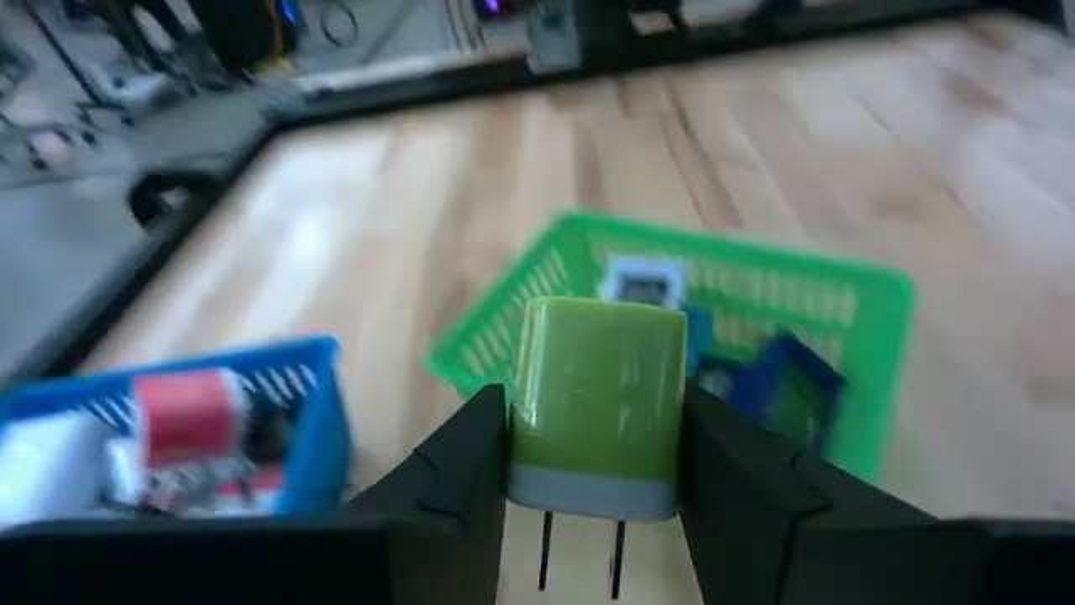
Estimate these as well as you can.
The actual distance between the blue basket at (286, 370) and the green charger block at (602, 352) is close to 0.19 m.
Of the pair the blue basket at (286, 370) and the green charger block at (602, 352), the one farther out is the blue basket.
